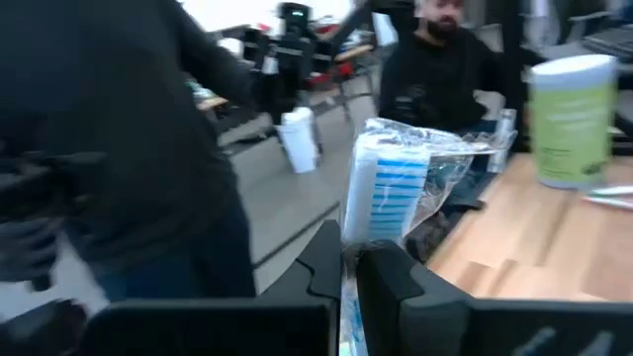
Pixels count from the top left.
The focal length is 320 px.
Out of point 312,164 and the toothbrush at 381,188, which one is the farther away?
point 312,164

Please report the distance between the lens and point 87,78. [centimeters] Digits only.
53.0

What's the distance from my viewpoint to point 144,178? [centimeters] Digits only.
62.2

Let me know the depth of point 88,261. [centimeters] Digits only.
66.7

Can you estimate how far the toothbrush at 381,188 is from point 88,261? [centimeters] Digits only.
78.6

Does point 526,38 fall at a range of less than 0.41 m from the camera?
No.

